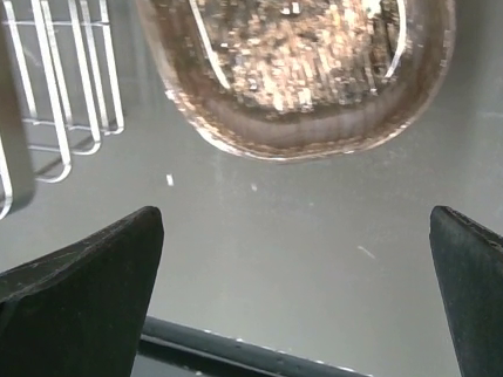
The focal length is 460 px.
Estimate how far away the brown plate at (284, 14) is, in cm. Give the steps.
Actual span ~ 14.8 cm
Endpoints: (141, 14), (454, 14)
Apparent span = 454 - 141 = 313 px
Depth = focal length * actual span / apparent span = 460 * 14.8 / 313 = 21.8 cm
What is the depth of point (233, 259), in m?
0.31
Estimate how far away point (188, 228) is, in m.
0.31
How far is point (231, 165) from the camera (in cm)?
28.4
